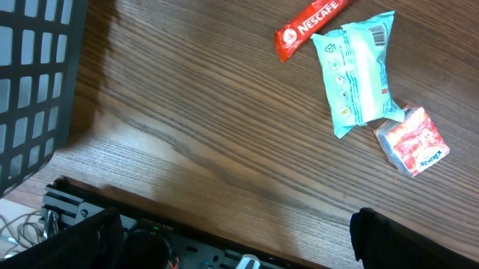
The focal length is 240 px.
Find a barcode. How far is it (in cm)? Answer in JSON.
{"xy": [378, 31], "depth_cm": 24.4}
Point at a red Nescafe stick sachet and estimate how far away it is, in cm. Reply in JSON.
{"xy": [292, 36], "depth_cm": 26.6}
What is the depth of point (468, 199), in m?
0.334
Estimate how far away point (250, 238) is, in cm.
35.2
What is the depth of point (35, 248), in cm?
6.3
